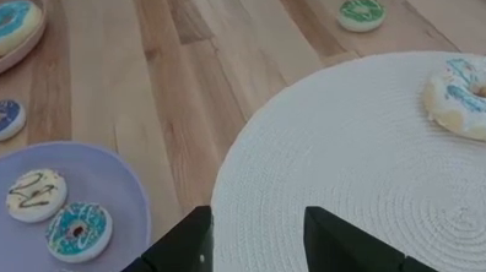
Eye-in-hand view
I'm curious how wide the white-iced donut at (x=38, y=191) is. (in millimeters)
Maybe 47mm.
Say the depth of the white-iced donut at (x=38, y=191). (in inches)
Somewhere near 12.8in.
